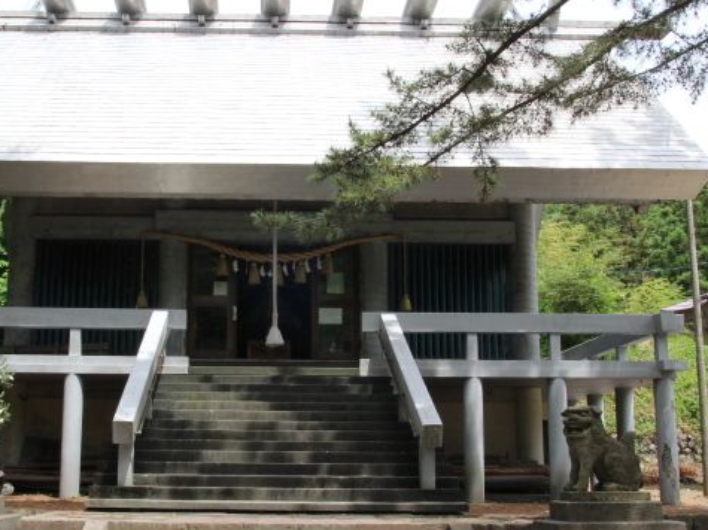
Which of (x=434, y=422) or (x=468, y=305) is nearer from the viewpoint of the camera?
(x=434, y=422)

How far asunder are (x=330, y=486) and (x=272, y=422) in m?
1.57

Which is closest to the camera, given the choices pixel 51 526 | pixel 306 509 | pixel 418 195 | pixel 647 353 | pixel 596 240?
pixel 51 526

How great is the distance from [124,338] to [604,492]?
9478 mm

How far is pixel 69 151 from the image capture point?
490 inches

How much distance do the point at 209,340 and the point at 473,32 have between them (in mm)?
8874

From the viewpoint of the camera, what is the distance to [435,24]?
57.4 ft

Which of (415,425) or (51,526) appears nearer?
(51,526)

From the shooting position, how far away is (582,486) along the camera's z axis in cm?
659

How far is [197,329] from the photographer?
1497 cm

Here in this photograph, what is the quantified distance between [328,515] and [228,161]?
17.9ft

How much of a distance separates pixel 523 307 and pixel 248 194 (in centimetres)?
482

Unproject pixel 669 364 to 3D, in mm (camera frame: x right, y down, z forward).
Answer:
(3968, 1253, 11862)

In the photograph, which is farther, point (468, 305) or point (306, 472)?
point (468, 305)

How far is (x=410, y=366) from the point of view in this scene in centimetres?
1072

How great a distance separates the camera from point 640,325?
1197cm

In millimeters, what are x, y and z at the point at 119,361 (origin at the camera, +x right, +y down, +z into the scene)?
(-2902, 1192, 11233)

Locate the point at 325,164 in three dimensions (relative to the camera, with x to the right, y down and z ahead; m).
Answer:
(-0.25, -0.89, 8.14)

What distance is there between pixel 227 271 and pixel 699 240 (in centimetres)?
2186

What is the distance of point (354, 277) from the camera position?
15.3 m

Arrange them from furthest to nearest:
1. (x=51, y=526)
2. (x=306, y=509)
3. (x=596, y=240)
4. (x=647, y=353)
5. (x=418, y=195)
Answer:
(x=596, y=240)
(x=647, y=353)
(x=418, y=195)
(x=306, y=509)
(x=51, y=526)

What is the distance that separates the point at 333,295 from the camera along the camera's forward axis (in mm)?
15277

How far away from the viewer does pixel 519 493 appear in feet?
41.9
